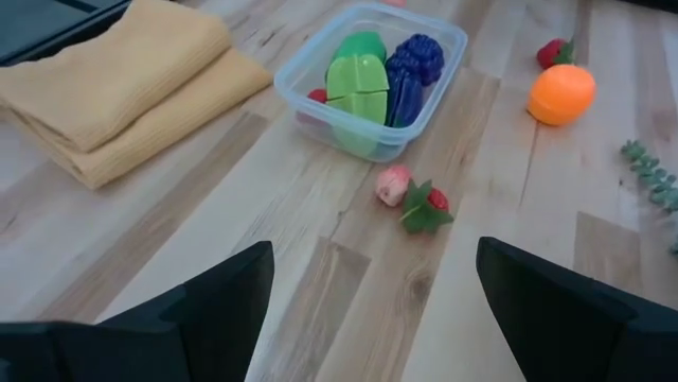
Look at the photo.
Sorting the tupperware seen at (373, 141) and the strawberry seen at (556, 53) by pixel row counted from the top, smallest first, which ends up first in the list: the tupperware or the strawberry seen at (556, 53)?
the strawberry
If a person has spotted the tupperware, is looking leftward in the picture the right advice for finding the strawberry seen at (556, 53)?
no
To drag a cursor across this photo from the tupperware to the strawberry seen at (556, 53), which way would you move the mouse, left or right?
right
